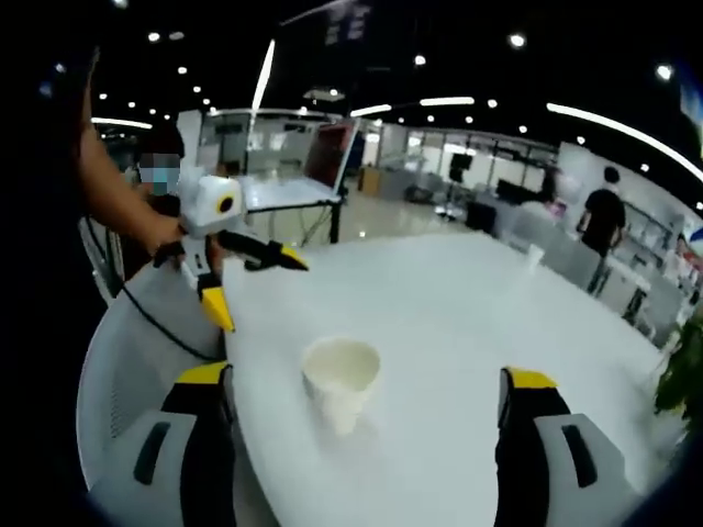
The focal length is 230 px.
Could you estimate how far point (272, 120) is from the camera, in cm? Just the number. 499.5
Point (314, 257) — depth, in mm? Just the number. 635
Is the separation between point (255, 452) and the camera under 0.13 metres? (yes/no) no
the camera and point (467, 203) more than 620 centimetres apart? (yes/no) no
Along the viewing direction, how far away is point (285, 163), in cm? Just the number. 557.9
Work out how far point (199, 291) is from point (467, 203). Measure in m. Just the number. 5.459
